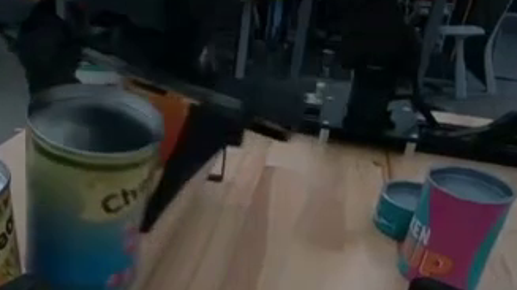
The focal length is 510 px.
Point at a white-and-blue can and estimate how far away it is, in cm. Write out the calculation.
Pixel: (97, 125)
Edges: (27, 187), (147, 198)
Apparent size = sqrt((147 - 27)^2 + (198 - 187)^2) = 121 px
Actual size ≈ 6.1 cm
Distance = focal length * actual size / apparent size = 510 * 6.1 / 121 = 25.7 cm
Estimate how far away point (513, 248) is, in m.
0.463
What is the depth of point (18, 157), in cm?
44.6
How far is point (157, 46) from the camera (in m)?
0.252
